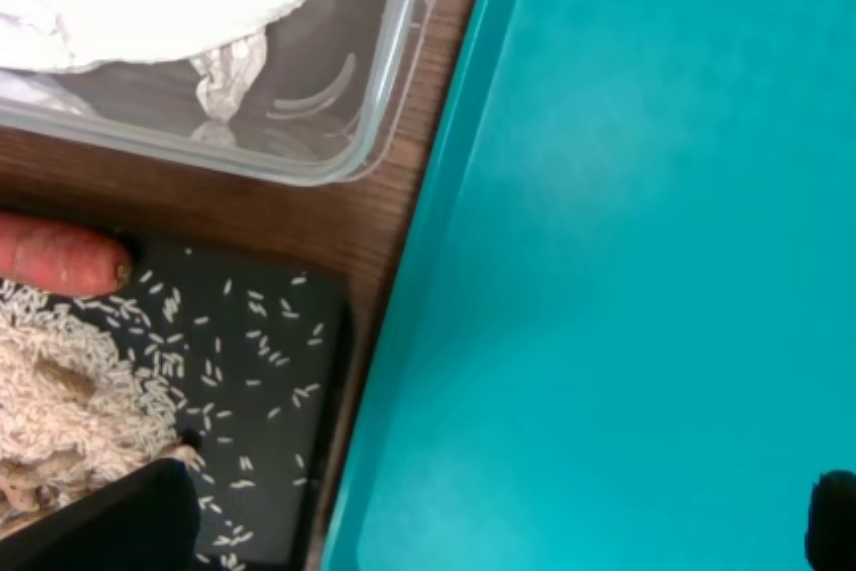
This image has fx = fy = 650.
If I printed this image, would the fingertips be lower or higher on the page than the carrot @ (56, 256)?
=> Lower
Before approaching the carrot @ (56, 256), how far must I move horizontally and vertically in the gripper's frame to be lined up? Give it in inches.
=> 6.8 in left and 1.2 in down
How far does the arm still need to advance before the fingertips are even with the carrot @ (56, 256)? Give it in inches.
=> Roughly 5.9 in
